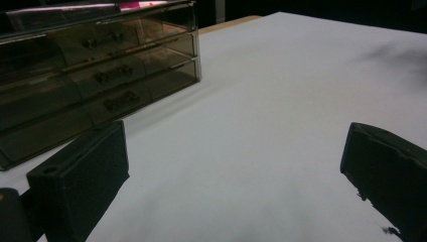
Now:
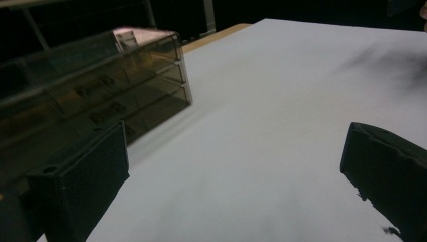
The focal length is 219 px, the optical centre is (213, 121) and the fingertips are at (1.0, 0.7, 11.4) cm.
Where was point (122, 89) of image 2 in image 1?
[130, 50]
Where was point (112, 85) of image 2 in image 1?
[121, 42]
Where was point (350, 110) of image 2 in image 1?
[360, 101]
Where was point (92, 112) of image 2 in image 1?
[96, 69]
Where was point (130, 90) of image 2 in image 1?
[139, 52]
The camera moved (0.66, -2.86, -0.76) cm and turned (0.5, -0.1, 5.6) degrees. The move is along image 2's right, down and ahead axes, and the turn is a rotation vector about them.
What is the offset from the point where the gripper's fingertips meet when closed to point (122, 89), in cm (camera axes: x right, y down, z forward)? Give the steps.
In image 1: (130, 50)
Lens distortion: small
Without the rotation = (130, 50) rotated by (-0.5, 0.1, -5.6) degrees = (124, 61)
Disparity in y = 61 - 89 = -28 px
Pixels from centre = 61 - 121 = -60 px
Depth = (focal length × move down - pixels from centre × move ahead) / disparity = (219 × (-2.86) - (-60) × (-0.76)) / (-28) = (-626.34 - 45.6) / (-28) = -671.94 / (-28) = 24.0 cm
Right of the camera = (x - centre x) × depth / focal length = (122 - 213) × 24.0 / 219 = -10.0 cm
Down from the camera = (y - centre y) × depth / focal length = (89 - 121) × 24.0 / 219 = -3.5 cm
From the fingertips = (right, down, depth) - fingertips = (-10.0, -3.5, 24.0) - (1.0, 0.7, 11.4) = (-11.0, -4.2, 12.6) cm
Between the fingers? no
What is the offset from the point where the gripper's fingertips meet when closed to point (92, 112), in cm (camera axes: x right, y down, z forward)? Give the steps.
In image 1: (96, 69)
Lens distortion: small
Without the rotation = (96, 69) rotated by (-0.5, 0.1, -5.6) degrees = (92, 83)
Disparity in y = 83 - 112 = -29 px
Pixels from centre = 83 - 121 = -38 px
Depth = (focal length × move down - pixels from centre × move ahead) / disparity = (219 × (-2.86) - (-38) × (-0.76)) / (-29) = (-626.34 - 28.88) / (-29) = -655.22 / (-29) = 22.6 cm
Right of the camera = (x - centre x) × depth / focal length = (92 - 213) × 22.6 / 219 = -12.5 cm
Down from the camera = (y - centre y) × depth / focal length = (112 - 121) × 22.6 / 219 = -0.9 cm
From the fingertips = (right, down, depth) - fingertips = (-12.5, -0.9, 22.6) - (1.0, 0.7, 11.4) = (-13.5, -1.6, 11.2) cm
Between the fingers? no
